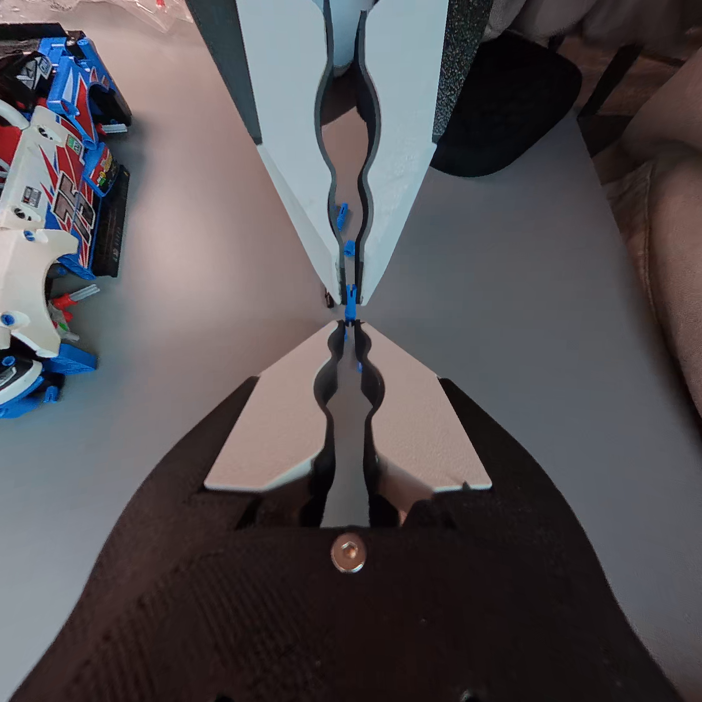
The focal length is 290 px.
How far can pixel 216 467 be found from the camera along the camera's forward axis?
6.8 centimetres

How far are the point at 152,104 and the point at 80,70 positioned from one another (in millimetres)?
62

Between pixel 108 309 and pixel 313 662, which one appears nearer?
pixel 313 662

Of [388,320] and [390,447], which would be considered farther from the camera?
[388,320]

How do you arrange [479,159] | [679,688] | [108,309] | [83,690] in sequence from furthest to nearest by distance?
[479,159] > [108,309] > [679,688] > [83,690]

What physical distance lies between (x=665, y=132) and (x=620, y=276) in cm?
9.7

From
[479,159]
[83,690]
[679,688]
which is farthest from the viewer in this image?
[479,159]

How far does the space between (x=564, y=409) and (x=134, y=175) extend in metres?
0.339

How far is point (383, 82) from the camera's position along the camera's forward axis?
9.4 cm

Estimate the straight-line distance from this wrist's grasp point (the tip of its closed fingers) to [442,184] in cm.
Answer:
15.8

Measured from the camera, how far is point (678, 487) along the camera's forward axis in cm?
15.4

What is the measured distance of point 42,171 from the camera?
0.168m

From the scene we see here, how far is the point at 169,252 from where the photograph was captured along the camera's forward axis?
0.661 feet

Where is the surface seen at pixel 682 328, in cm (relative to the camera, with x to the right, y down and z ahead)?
(18.1, -1.2, 16.1)

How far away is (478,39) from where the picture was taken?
92 millimetres

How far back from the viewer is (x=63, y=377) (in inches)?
6.56

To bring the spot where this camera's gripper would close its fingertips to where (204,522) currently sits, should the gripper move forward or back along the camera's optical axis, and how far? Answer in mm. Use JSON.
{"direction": "back", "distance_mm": 95}

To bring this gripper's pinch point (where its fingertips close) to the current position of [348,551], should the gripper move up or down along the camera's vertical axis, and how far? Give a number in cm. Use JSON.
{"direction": "down", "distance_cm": 5.0}

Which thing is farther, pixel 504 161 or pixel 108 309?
pixel 504 161

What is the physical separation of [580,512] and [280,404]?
164 mm

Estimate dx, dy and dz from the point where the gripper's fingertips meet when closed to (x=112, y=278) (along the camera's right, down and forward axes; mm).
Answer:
(-156, -33, 40)

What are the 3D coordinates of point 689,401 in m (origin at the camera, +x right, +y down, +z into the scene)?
(0.196, 0.029, 0.171)

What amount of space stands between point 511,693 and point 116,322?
0.227 meters

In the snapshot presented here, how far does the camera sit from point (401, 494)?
0.227ft

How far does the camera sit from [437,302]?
0.631ft

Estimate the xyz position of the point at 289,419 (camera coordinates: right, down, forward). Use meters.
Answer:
(-0.017, 0.019, 0.081)

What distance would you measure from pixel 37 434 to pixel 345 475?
165mm
